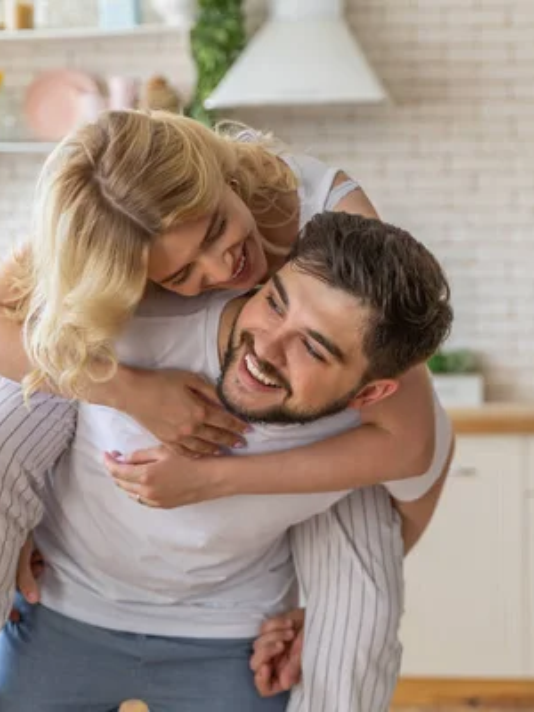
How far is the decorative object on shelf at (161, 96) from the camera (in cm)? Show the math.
Edges: (140, 101), (183, 101)
Actual size ≈ 13.9 cm
Size in pixels = 183 − 140 = 43 px
Focal length ≈ 1450 px
Depth = focal length × actual size ÷ size in pixels = 1450 × 13.9 ÷ 43 = 468.7 cm
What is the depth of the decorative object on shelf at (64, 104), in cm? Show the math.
Edges: (23, 105), (104, 105)
Actual size ≈ 27.3 cm
Size in pixels = 104 − 23 = 81 px
Depth = focal length × actual size ÷ size in pixels = 1450 × 27.3 ÷ 81 = 488.7 cm
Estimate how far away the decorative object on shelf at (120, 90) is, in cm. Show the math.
Edges: (121, 75), (121, 110)
Actual size ≈ 11.2 cm
Size in pixels = 110 − 75 = 35 px
Depth = focal length × actual size ÷ size in pixels = 1450 × 11.2 ÷ 35 = 464.0 cm
